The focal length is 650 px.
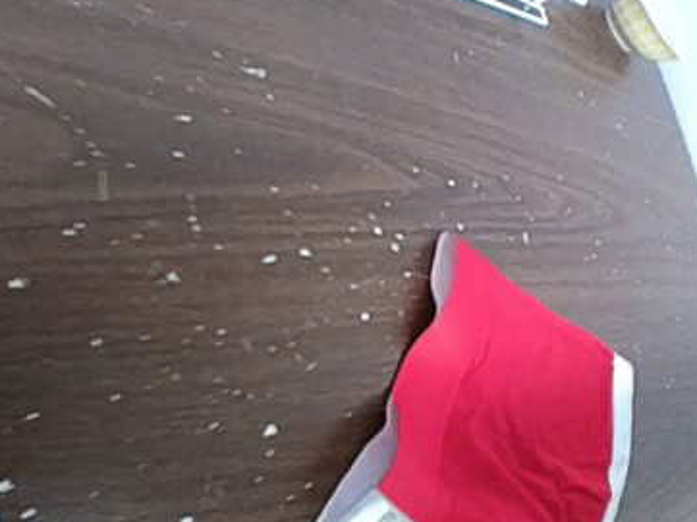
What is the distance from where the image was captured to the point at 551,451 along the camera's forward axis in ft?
1.080

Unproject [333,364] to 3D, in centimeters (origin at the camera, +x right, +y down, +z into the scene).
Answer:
(-0.6, 4.3, 27.1)

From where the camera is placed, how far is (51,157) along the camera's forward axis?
219 millimetres

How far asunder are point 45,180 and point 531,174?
12.18 inches

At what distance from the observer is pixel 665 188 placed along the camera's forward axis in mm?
580

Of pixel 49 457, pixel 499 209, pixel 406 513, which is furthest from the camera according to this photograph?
pixel 499 209

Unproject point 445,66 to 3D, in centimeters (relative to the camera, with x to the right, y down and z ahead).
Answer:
(6.1, -12.2, 39.4)

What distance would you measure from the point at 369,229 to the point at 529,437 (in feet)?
0.448

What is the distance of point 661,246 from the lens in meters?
0.534

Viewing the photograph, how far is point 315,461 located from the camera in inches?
9.90

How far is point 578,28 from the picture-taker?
562 mm

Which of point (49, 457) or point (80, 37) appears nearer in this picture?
point (49, 457)

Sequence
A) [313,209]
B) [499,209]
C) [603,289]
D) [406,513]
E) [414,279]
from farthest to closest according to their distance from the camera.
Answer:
[603,289], [499,209], [414,279], [313,209], [406,513]

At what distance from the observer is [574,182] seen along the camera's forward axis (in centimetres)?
45.6

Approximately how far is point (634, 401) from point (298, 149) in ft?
0.994

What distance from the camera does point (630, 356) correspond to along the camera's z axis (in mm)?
440

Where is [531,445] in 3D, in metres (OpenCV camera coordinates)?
(0.097, 0.094, 0.321)

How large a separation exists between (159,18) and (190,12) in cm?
1.7

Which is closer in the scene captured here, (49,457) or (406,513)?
(49,457)

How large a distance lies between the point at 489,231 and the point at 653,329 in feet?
0.677

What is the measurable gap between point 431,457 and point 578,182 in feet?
0.880

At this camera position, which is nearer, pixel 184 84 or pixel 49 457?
pixel 49 457

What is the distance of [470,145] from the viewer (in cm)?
38.3
